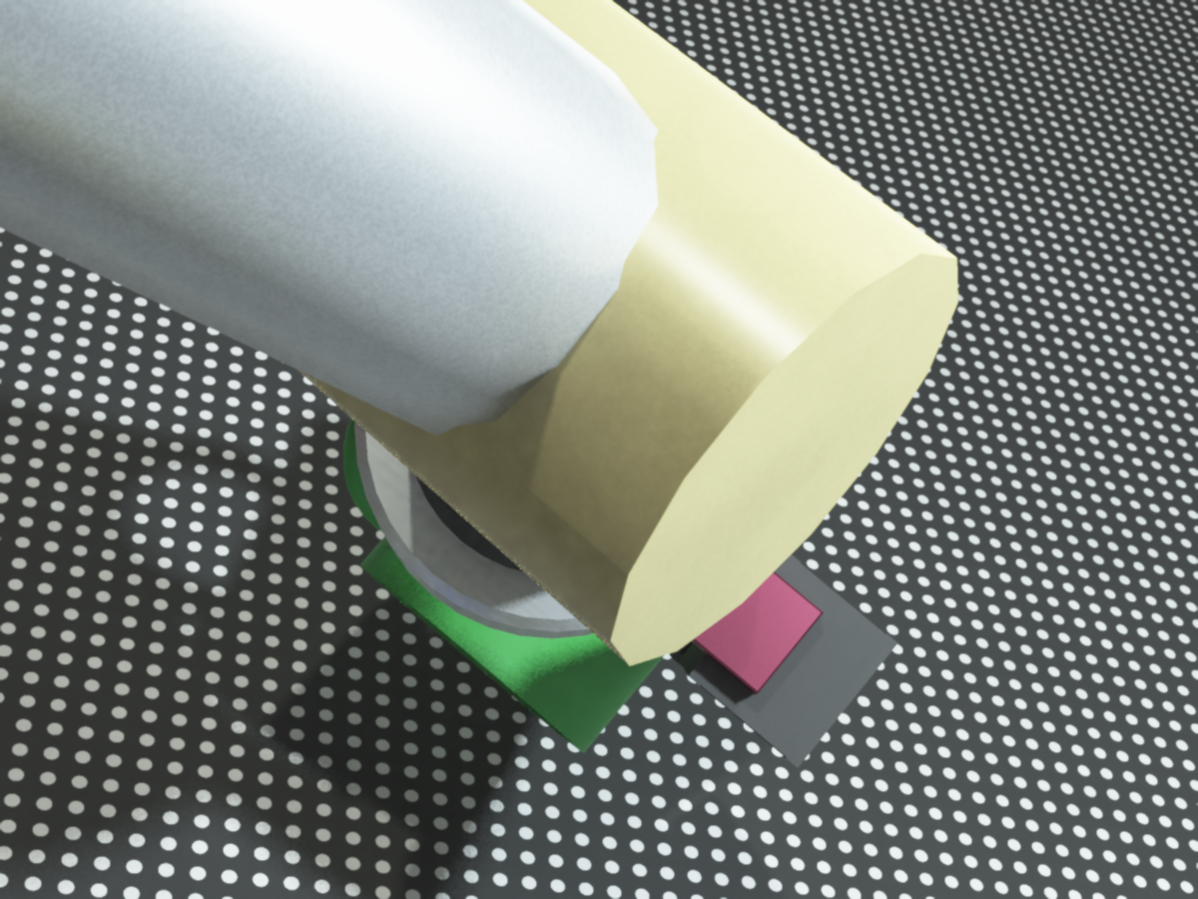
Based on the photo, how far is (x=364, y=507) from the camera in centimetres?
52.3

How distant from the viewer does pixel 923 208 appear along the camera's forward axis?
88.4 cm

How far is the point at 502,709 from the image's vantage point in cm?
61.4

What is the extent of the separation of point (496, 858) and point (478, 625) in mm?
92

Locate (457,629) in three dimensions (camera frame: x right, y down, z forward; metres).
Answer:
(-0.035, 0.045, 0.516)

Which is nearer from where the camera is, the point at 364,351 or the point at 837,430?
the point at 364,351

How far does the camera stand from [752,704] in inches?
17.34

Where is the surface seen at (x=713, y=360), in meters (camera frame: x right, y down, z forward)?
(0.013, -0.010, 0.235)

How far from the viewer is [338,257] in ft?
0.699

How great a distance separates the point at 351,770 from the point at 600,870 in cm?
7.6

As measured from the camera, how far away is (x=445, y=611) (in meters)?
0.517

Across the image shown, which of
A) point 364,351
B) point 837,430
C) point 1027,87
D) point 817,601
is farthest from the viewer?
point 1027,87

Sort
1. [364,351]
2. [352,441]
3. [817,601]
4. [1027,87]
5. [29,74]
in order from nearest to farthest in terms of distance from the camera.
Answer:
[29,74] < [364,351] < [817,601] < [352,441] < [1027,87]

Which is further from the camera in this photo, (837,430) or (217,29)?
(837,430)

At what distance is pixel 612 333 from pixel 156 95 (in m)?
0.069

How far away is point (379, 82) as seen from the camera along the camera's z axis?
20.6 cm

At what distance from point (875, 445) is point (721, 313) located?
6.1 cm

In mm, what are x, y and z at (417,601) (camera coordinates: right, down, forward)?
(-46, 39, 521)

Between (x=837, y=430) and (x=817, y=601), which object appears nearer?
(x=837, y=430)

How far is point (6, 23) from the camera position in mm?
176

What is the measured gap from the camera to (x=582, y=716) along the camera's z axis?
0.530 m

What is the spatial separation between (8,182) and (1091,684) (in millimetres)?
565

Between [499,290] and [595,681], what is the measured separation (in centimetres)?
30.9
